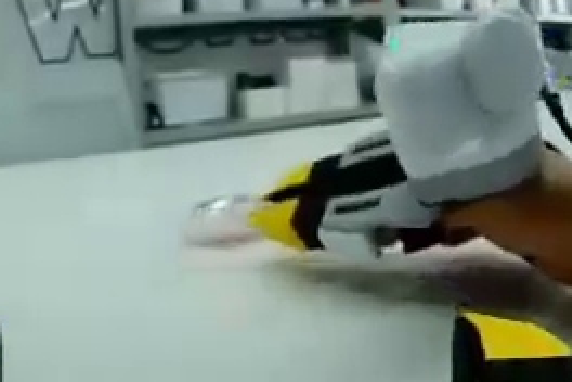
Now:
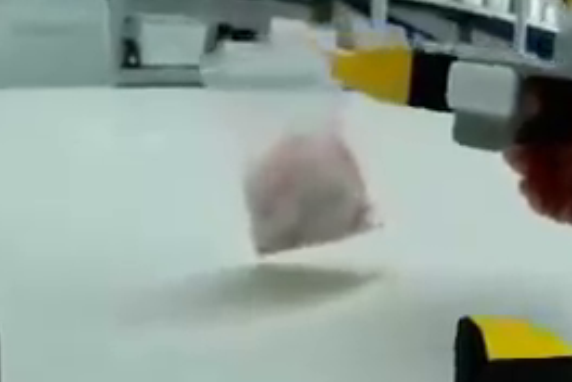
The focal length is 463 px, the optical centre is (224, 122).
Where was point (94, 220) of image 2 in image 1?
[120, 286]
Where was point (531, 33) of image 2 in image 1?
[545, 28]
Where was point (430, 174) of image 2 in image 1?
hidden
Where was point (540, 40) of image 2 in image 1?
[556, 32]
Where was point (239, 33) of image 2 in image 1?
[258, 80]
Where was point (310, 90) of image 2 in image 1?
moved
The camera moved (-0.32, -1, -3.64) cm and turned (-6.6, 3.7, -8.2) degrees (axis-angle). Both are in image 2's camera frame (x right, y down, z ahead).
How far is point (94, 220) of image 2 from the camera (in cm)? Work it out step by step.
Match in image 1: (120, 286)
Lens distortion: too large to triangulate
Depth ≈ 32.0 cm
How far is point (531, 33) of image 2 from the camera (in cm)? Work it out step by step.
Match in image 1: (545, 28)
Lens distortion: too large to triangulate
Depth ≈ 352.4 cm
